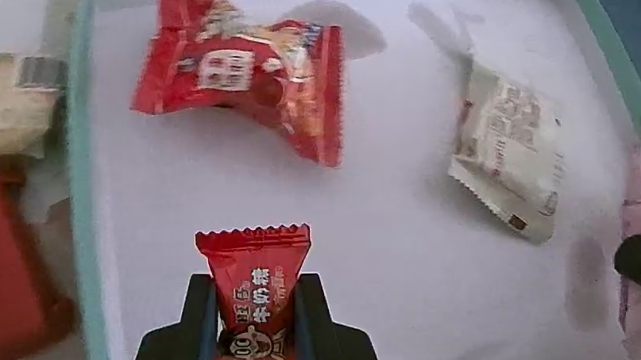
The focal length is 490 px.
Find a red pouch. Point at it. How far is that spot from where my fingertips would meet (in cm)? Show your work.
Where the fingertips would meet: pixel (248, 291), depth: about 13.1 cm
Red pouch: pixel (279, 75), depth: about 17.2 cm
Ahead = object depth - fingertip depth = 17.2 - 13.1 = 4.1 cm
Right of the fingertips: about 1.1 cm
Down from the fingertips: about -6.7 cm
Distance = sqrt(ahead^2 + right^2 + down^2) = sqrt(4.1^2 + 1.1^2 + (-6.7)^2) = 7.9 cm
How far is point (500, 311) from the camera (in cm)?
18.9
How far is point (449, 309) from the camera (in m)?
0.188
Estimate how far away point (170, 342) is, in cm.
9.0
